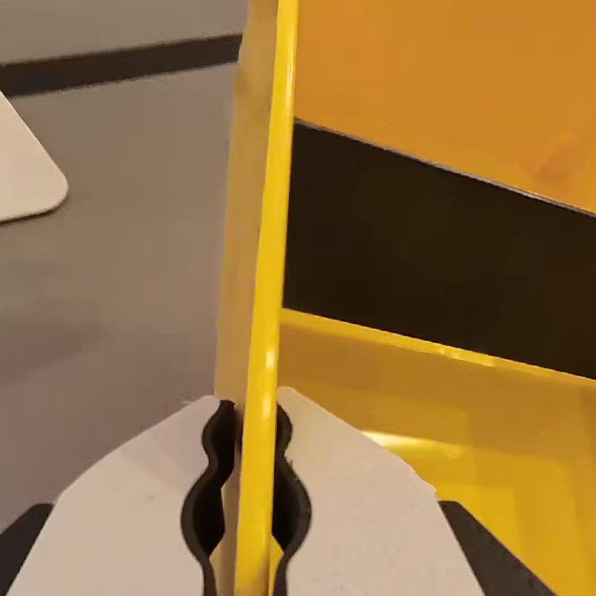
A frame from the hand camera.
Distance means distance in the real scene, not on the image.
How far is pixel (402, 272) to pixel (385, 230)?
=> They're about 2.0 centimeters apart.
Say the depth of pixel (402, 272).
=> Around 21.8 centimeters.
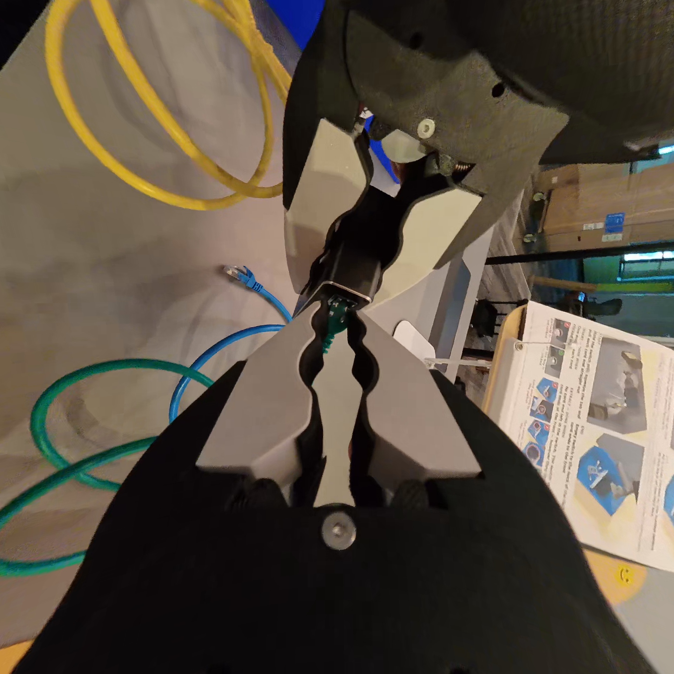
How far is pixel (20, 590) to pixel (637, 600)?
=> They're about 592.0 centimeters apart.
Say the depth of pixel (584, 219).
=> Around 300.5 centimeters.
